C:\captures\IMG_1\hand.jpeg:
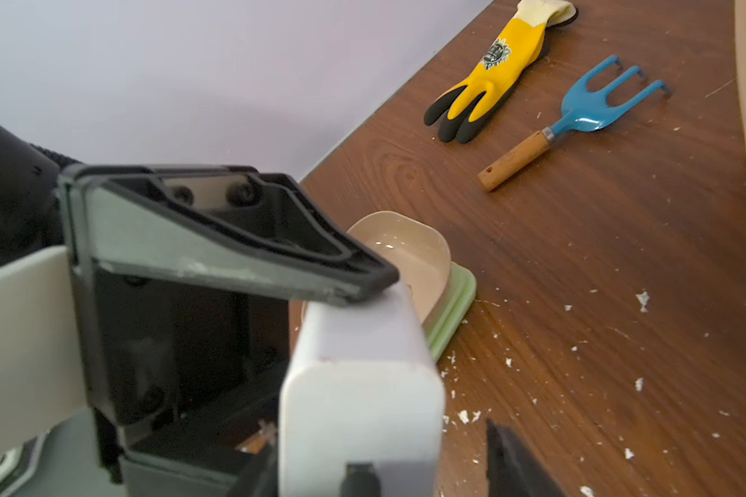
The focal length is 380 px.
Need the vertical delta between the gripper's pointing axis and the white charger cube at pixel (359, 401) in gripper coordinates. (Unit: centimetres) up: 3.6 centimetres
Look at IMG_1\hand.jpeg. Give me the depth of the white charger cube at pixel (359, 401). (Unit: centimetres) about 6.5 centimetres
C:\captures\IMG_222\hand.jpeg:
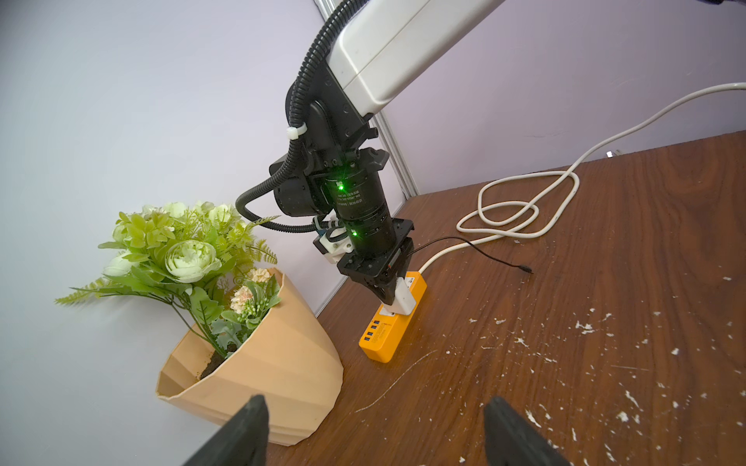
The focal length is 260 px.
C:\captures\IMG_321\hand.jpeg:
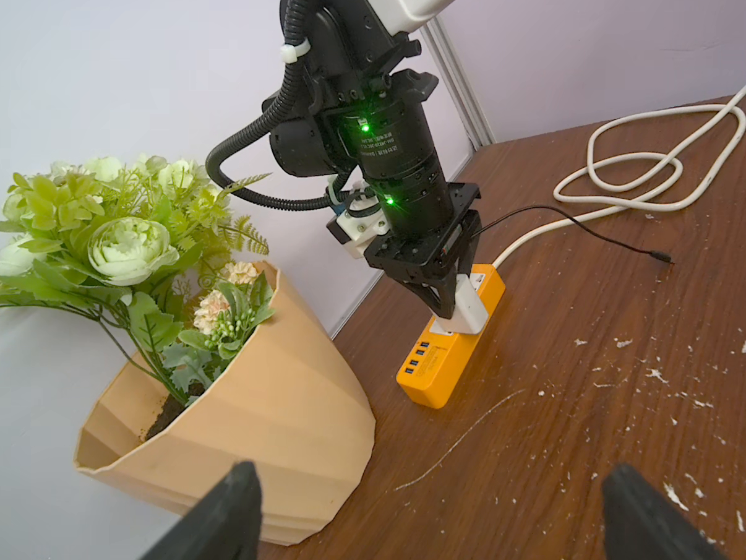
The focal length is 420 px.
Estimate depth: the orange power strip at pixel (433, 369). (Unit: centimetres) about 40.6 centimetres
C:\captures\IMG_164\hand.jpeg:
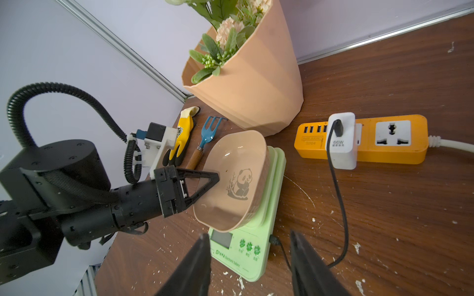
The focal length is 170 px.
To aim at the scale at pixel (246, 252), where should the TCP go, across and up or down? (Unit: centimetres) right: 0.1 centimetres; down: 13.8 centimetres
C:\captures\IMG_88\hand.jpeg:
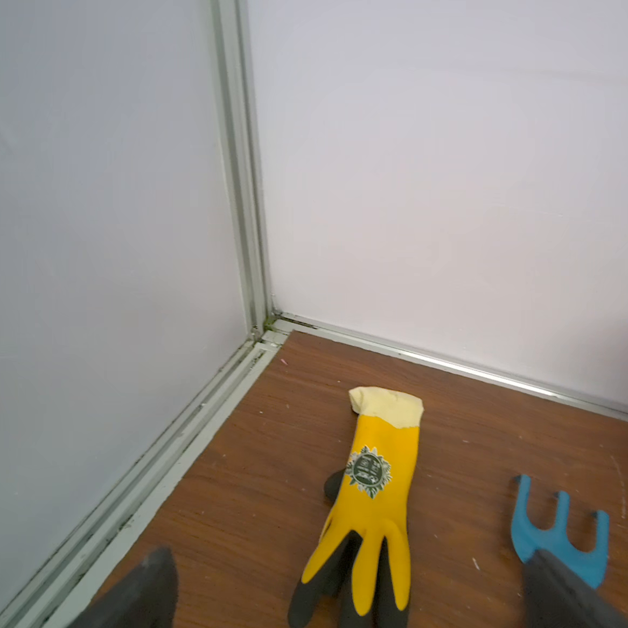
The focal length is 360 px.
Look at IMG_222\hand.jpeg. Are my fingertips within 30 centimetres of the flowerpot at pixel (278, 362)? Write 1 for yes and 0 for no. 1
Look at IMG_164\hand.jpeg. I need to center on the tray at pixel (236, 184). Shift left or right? left
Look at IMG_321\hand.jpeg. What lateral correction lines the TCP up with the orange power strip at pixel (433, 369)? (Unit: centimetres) right: 0.6 centimetres
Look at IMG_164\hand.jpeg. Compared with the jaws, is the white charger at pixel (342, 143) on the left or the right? right
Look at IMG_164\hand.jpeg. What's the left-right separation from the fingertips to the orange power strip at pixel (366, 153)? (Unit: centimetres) right: 15.6 centimetres
